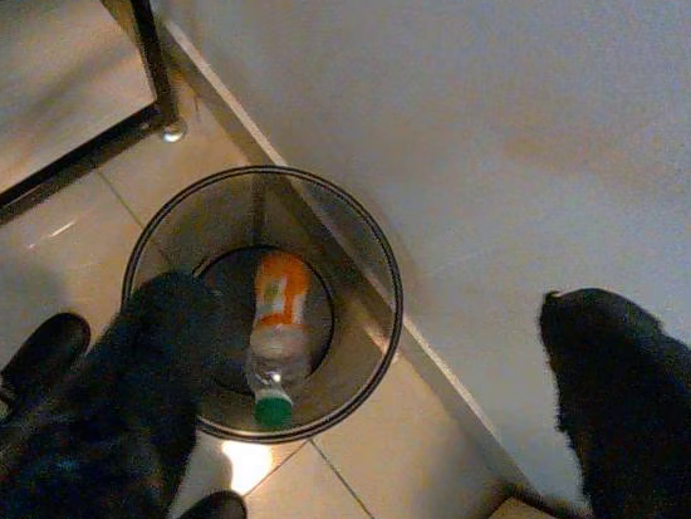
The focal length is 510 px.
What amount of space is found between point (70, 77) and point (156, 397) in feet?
2.227

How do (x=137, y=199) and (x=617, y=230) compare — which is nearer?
(x=617, y=230)

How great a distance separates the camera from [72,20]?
0.635 m

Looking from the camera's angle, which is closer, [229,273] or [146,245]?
[146,245]

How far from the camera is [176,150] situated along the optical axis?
0.688 meters

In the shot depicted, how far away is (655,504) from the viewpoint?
67 millimetres

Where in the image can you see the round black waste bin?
(372,264)

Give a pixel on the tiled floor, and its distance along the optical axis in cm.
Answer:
(367,489), 65.1 cm

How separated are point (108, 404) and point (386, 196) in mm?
418

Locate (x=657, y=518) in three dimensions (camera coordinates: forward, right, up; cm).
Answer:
(6.7, 4.0, -3.4)

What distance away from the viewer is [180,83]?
0.687 metres

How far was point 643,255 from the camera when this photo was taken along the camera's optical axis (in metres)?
0.271

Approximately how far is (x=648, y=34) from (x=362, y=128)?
254mm

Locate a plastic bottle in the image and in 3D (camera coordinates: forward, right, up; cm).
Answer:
(277,341), at (55.0, -7.3, -8.8)

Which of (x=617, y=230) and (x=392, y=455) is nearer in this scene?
(x=617, y=230)

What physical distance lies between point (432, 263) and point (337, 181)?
0.133m

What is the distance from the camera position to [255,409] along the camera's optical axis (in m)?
0.484

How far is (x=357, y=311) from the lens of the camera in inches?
24.89

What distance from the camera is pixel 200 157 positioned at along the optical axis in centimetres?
69.2

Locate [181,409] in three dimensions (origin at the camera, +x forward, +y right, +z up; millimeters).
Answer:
(75, -24, -22)
